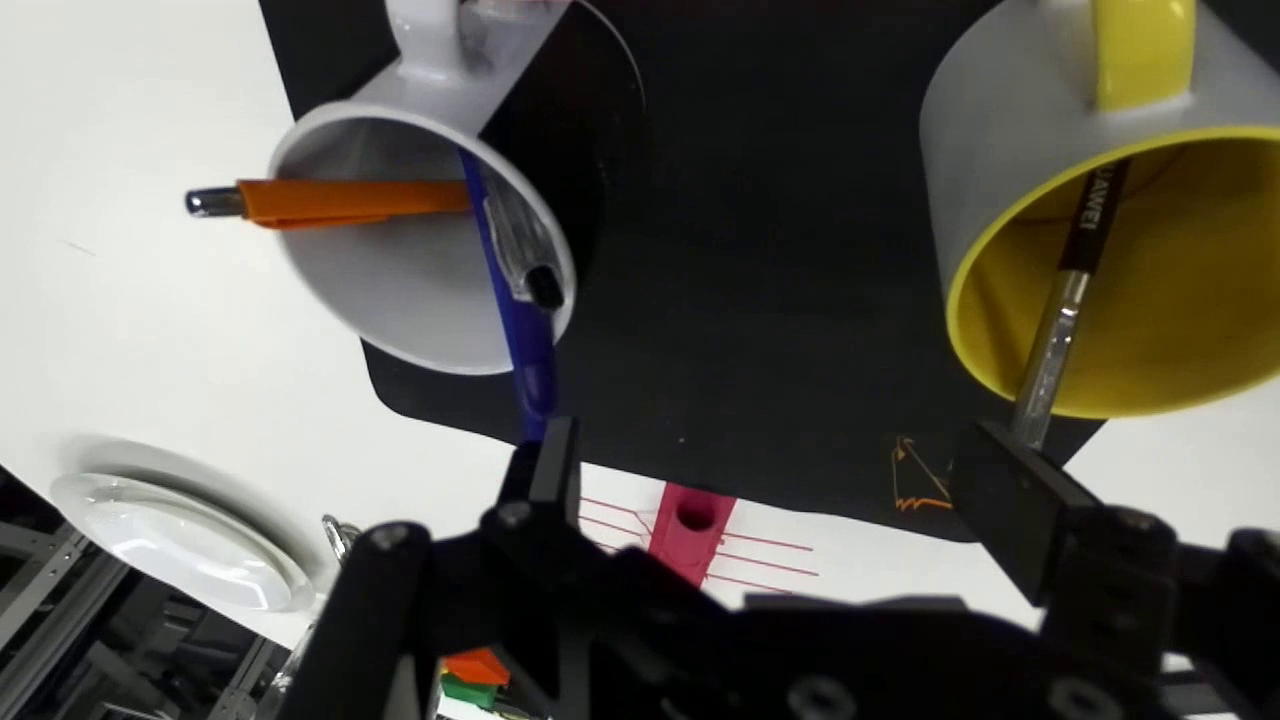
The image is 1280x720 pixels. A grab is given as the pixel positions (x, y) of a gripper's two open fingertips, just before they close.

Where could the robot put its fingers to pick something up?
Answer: [[649, 510], [734, 536]]

